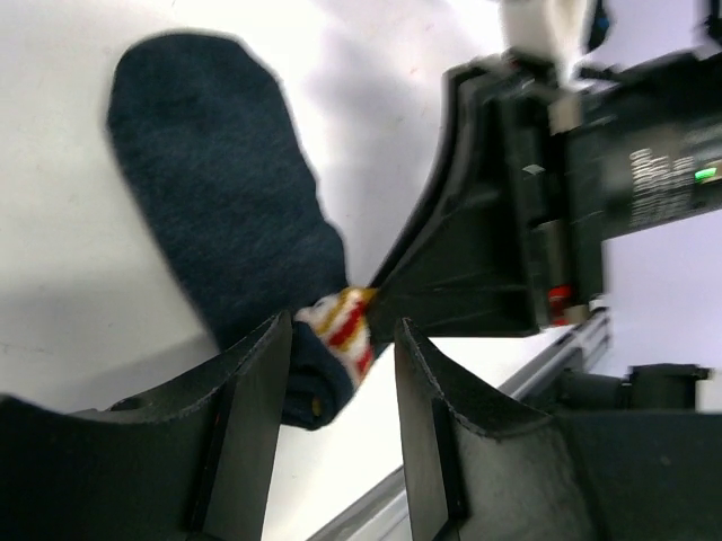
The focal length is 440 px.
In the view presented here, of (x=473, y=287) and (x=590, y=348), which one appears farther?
(x=590, y=348)

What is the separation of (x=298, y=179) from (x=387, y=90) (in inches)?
3.91

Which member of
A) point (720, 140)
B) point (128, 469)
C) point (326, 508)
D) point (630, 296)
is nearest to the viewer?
point (128, 469)

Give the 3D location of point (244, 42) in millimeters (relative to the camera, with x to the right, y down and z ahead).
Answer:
(-49, -98, 185)

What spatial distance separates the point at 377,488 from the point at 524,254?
0.171 meters

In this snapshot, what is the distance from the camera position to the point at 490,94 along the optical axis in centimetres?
13.6

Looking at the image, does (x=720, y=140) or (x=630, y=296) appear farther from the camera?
(x=630, y=296)

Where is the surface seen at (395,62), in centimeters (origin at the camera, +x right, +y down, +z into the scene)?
(2.2, -12.8, 26.6)

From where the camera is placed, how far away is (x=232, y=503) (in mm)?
85

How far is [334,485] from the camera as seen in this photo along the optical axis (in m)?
0.229

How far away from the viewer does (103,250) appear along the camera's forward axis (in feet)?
0.474

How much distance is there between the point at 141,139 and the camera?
0.149 m

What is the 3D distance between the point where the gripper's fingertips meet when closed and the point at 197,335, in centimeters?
6.1

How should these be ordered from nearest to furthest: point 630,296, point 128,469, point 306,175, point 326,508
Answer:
point 128,469, point 306,175, point 326,508, point 630,296

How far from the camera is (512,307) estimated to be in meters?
0.182

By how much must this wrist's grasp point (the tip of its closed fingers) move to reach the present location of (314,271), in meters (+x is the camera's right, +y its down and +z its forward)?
(-0.015, -0.019, 0.058)

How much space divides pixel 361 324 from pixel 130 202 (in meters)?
0.103

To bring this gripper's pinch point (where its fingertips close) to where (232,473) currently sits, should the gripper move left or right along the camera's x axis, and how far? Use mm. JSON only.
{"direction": "left", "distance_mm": 18}

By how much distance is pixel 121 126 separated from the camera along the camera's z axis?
0.145 metres

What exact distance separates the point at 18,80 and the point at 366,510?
24.6 centimetres

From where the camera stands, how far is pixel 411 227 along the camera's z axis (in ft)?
0.649

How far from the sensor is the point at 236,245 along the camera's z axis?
179mm

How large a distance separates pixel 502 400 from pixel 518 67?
115mm

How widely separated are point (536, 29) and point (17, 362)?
0.621 feet

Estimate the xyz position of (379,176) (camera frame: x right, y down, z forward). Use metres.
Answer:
(0.012, -0.056, 0.256)

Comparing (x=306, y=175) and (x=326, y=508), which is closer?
(x=306, y=175)

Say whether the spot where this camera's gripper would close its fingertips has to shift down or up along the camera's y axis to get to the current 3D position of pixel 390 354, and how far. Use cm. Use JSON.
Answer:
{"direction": "down", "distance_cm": 3.1}
